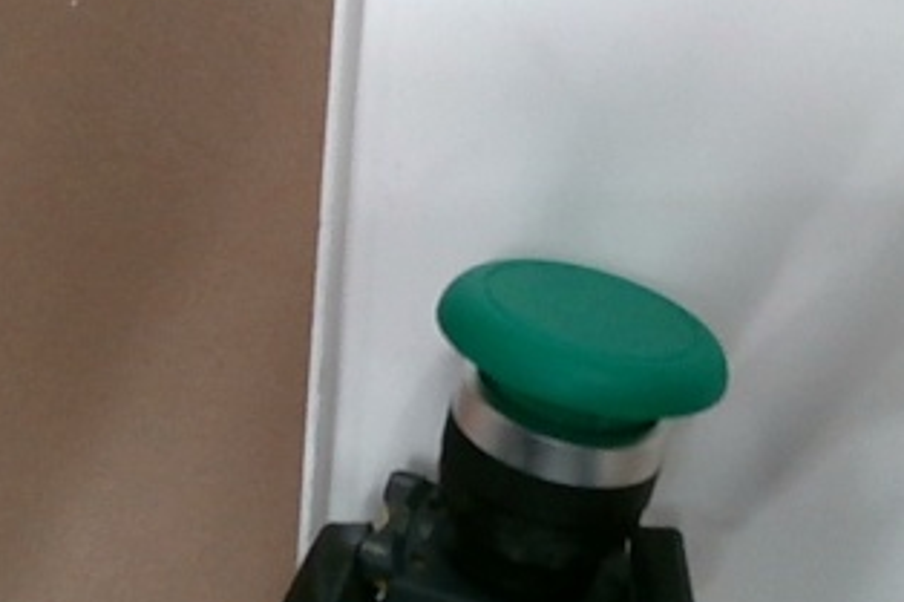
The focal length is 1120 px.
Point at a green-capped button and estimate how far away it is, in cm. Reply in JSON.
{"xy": [582, 355], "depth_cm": 13.4}
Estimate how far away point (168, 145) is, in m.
0.245
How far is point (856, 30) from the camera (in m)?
0.154
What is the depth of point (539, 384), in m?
0.133
